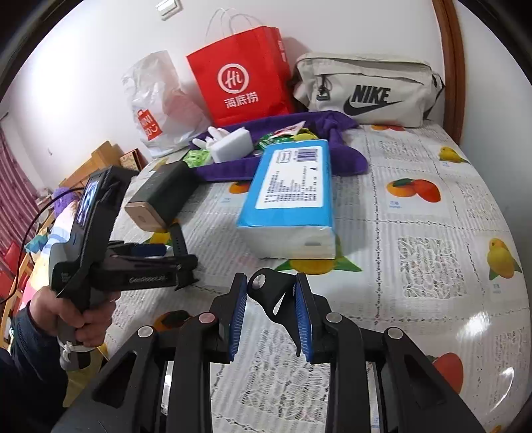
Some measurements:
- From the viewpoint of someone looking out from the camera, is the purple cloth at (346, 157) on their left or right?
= right
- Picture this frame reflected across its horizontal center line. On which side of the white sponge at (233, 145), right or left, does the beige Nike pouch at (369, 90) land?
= right
